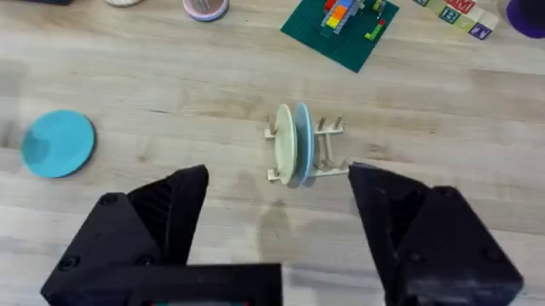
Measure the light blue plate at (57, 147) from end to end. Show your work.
True size ≈ 11.7 cm
Edge pixels: (23, 155), (94, 132)
Size in the image = √((94 - 23)² + (155 - 132)²) = 75 px
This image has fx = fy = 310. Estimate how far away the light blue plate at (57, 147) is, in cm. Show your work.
Distance = focal length × true size / size in the image = 310 × 11.7 / 75 = 48.4 cm
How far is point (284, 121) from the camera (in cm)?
43.7
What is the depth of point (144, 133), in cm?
51.7
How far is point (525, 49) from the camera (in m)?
0.554
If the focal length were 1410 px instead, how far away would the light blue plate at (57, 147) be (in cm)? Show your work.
Distance = focal length × true size / size in the image = 1410 × 11.7 / 75 = 220.0 cm
